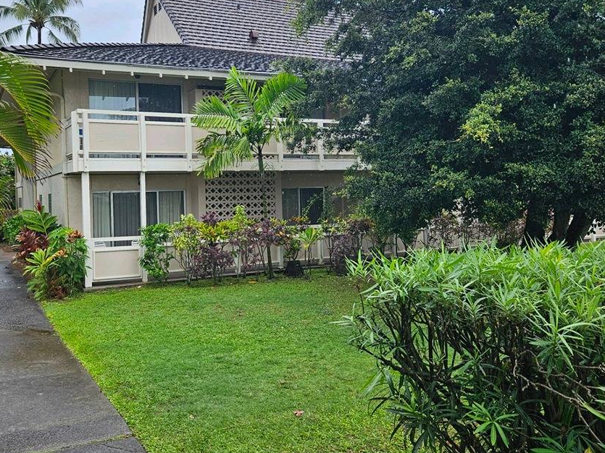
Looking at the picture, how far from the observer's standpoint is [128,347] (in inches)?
280

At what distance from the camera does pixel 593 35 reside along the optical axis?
28.6ft

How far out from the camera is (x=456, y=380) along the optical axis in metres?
2.86

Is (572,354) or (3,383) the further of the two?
(3,383)

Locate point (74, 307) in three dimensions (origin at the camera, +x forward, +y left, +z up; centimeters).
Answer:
(988, 440, -156)

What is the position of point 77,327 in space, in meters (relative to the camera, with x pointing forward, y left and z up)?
(8.28, 3.64, -1.63)

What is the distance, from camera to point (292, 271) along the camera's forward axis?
530 inches

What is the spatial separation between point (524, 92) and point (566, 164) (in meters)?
1.33

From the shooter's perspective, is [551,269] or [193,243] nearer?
[551,269]

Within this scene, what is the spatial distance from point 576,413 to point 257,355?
4.71 metres

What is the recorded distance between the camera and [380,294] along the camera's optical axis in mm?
2885

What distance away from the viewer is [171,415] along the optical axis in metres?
4.89

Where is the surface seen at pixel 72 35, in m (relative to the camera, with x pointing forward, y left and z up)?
(34.70, 16.11, 13.38)

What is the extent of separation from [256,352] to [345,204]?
397 inches

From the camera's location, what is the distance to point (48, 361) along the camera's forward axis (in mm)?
6670

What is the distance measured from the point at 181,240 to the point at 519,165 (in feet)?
23.7

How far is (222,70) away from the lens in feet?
44.9

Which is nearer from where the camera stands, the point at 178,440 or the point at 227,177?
the point at 178,440

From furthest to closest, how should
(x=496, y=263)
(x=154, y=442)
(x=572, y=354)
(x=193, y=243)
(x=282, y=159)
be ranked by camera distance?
(x=282, y=159)
(x=193, y=243)
(x=154, y=442)
(x=496, y=263)
(x=572, y=354)

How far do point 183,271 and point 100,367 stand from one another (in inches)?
259

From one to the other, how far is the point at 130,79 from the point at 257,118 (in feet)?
13.4

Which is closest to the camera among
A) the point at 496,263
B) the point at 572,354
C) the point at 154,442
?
the point at 572,354

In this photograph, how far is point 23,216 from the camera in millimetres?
15390
